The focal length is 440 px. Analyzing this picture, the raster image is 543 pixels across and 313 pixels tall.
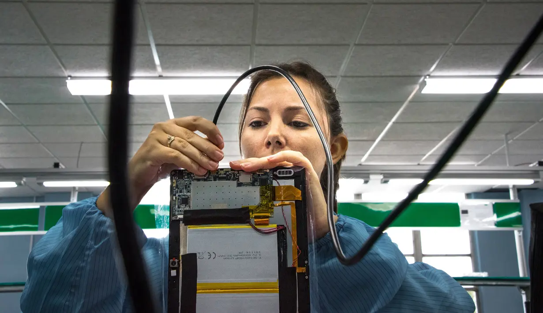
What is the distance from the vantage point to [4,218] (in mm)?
4117

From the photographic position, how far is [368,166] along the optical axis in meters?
4.34

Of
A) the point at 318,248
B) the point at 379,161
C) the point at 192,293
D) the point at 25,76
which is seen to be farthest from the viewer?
the point at 379,161

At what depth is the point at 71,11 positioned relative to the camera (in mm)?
2715

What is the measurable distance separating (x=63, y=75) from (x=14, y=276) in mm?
5242

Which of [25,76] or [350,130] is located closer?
[25,76]

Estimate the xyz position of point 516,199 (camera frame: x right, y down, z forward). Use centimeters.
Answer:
(295, 51, 530)

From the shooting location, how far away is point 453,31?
9.80ft

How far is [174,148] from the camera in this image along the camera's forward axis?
0.60 m

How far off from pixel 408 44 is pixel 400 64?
26 centimetres

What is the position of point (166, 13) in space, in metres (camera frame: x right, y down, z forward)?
(-0.66, -0.90, 2.77)

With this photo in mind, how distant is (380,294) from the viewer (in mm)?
684

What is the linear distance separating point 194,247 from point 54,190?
24.8 feet

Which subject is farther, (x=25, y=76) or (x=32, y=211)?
(x=32, y=211)

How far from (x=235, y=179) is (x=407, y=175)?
4.08 metres

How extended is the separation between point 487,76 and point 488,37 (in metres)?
0.63

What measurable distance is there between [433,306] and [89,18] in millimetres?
2741

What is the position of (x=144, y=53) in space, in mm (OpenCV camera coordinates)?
(-919, -745, 3170)

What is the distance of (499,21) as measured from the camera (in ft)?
9.50

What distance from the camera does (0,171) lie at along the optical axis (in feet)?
14.0

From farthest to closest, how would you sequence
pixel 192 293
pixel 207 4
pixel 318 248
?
1. pixel 207 4
2. pixel 318 248
3. pixel 192 293

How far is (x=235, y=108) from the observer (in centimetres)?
413

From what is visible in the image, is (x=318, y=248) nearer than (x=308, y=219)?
No
